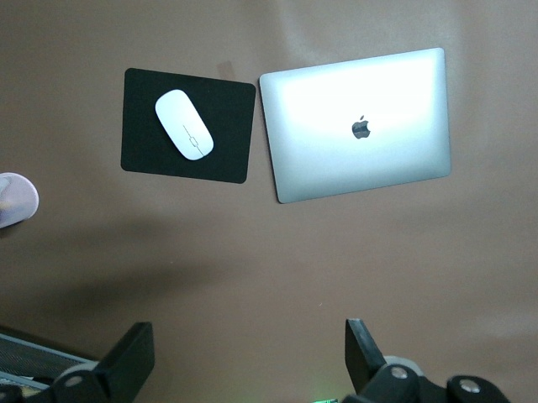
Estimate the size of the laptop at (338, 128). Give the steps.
True size ~ 30.2 cm
Edge pixels: (268, 139), (447, 112)
Size in pixels = sqrt((447 - 268)**2 + (139 - 112)**2) = 181 px
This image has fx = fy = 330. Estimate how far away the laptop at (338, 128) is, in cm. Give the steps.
Depth = focal length * true size / size in pixels = 330 * 30.2 / 181 = 55.1 cm
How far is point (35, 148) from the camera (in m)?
0.517
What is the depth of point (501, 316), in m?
0.620
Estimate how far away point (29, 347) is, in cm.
54.3
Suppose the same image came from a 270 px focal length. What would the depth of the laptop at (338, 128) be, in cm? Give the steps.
Depth = focal length * true size / size in pixels = 270 * 30.2 / 181 = 45.0 cm
